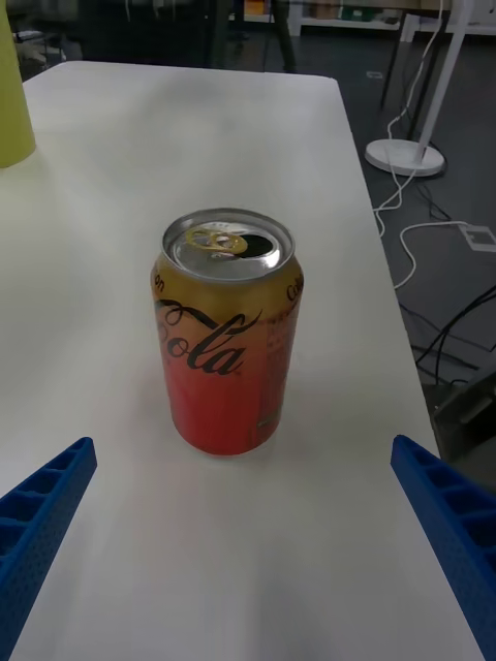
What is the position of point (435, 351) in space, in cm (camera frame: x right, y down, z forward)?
(63.9, 6.4, 136.6)

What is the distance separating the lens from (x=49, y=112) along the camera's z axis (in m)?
0.660

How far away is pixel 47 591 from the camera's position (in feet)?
0.608

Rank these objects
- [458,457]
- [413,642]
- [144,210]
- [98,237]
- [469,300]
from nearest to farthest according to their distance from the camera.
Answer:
[413,642] → [98,237] → [144,210] → [458,457] → [469,300]

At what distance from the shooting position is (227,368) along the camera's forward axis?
17.7 cm

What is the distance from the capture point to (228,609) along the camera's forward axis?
7.17 inches

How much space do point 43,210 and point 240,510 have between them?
1.251 feet

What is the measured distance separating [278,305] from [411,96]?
10.998 ft

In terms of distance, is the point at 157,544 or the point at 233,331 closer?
the point at 233,331

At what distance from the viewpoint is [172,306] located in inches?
6.35

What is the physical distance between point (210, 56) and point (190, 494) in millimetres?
1602

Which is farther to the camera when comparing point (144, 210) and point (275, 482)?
point (144, 210)

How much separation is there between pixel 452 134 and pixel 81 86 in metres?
2.904

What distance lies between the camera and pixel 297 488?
0.736 feet

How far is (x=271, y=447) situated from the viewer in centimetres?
24.2

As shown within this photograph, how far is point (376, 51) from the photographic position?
4677 mm

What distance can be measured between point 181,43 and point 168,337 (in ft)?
5.225

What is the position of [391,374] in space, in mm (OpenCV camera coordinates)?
(102, 29, 286)

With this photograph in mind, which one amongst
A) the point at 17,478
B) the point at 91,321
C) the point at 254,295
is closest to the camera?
the point at 254,295

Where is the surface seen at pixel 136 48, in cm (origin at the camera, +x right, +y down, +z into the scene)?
(-38.5, -100.4, 141.6)

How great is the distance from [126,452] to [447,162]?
2.879 meters

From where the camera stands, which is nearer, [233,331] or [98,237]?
[233,331]

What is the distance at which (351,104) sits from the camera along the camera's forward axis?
10.573 ft
